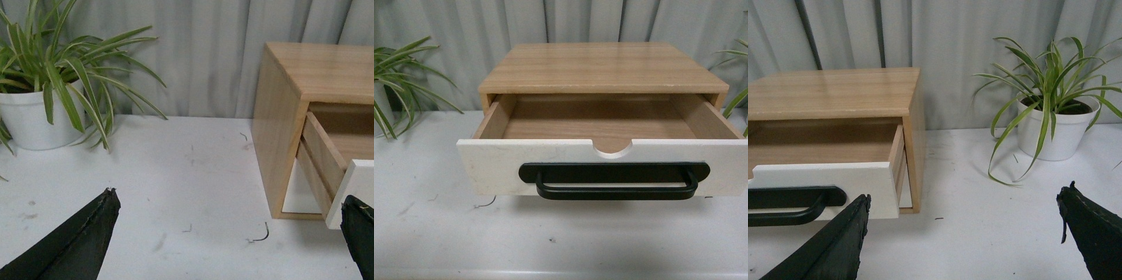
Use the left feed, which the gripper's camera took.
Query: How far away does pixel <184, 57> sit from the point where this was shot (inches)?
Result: about 25.0 in
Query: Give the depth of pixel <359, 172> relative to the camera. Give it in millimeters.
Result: about 219 mm
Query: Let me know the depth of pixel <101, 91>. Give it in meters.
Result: about 0.620 m
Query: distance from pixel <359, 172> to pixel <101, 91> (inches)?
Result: about 21.1 in
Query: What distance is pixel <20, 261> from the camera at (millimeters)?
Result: about 68 mm
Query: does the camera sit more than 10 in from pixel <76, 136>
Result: yes
